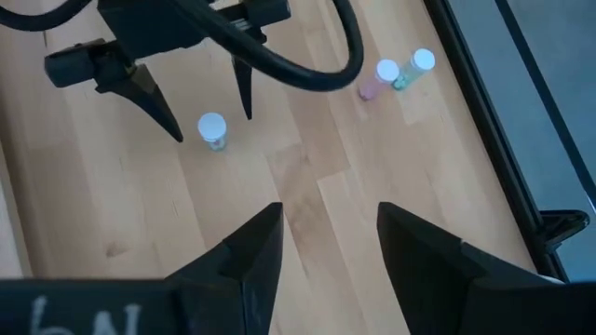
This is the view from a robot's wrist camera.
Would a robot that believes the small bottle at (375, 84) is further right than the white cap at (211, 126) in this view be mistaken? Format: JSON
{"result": "no"}
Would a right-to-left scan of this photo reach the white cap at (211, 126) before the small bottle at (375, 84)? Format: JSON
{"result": "no"}
